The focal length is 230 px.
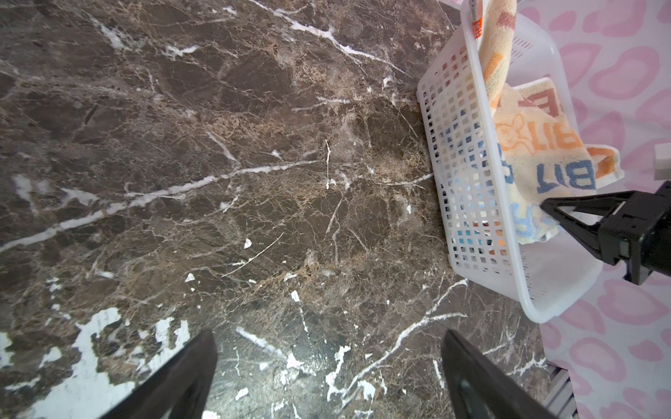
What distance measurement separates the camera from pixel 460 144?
0.961ft

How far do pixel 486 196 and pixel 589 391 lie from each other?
52.2 cm

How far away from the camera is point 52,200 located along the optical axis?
0.165 metres

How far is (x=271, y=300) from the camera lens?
22.5 centimetres

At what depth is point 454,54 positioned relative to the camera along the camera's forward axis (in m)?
0.281

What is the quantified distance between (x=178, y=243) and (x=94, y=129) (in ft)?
0.333

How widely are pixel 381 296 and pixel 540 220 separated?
0.247 metres

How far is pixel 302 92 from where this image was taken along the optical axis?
0.269 m

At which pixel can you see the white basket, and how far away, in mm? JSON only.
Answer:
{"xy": [458, 182], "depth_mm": 305}

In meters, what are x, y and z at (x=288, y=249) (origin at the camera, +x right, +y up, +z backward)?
(-0.039, -0.038, -0.239)

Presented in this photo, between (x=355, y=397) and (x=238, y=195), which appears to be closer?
(x=238, y=195)

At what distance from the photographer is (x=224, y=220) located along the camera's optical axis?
0.704 feet

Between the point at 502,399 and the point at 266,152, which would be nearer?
the point at 502,399

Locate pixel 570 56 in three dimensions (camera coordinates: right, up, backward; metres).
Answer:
(0.447, 0.262, -0.431)

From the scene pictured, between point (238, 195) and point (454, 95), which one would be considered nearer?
point (238, 195)

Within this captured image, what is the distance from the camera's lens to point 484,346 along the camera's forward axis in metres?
0.366

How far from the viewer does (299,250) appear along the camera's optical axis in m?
0.244

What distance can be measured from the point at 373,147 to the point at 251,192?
0.549ft
